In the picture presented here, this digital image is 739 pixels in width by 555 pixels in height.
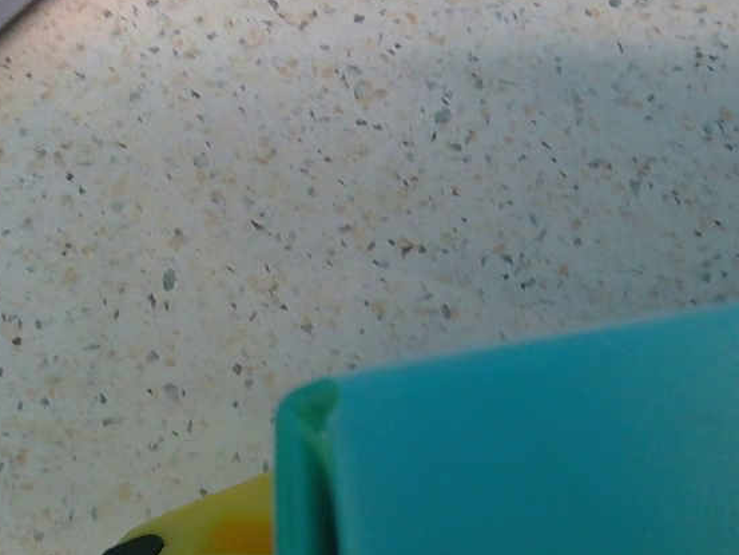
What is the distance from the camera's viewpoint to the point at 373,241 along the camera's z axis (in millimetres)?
136

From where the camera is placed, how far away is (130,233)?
0.136 meters

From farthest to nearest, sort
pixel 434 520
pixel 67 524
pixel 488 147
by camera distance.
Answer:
pixel 488 147 → pixel 67 524 → pixel 434 520

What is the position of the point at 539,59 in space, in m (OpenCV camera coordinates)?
(0.048, -0.061, 0.149)

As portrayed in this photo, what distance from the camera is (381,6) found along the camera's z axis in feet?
0.502

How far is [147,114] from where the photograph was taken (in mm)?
144

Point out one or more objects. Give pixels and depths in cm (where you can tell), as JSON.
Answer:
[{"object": "raised teal wall", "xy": [301, 506]}, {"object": "box", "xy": [556, 466], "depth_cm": 5.3}]

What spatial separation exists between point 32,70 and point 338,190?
9.6cm

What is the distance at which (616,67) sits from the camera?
149 millimetres

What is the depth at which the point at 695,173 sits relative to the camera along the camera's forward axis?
14.1 centimetres

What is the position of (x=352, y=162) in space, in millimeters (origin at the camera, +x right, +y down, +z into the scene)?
(-5, -31, 141)

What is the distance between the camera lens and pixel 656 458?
0.173 ft

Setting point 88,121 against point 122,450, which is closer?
point 122,450

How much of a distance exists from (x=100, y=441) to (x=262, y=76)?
0.106m

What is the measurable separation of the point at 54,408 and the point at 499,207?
0.406ft

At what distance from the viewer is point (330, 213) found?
0.451 feet

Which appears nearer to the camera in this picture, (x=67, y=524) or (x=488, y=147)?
(x=67, y=524)

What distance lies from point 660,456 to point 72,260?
0.137 m
